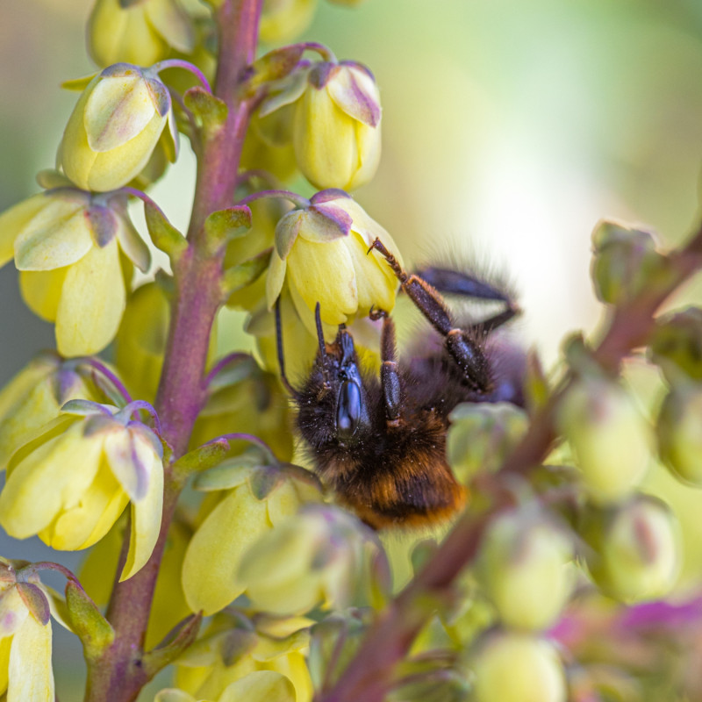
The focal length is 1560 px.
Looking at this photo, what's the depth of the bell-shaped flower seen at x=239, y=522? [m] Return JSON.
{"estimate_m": 0.075}
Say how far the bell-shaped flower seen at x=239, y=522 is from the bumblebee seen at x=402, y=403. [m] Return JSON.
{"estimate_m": 0.012}
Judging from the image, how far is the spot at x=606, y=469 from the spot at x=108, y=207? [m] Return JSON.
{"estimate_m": 0.032}
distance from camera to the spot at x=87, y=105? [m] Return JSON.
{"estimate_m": 0.075}
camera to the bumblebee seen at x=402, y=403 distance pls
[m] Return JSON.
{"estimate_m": 0.082}
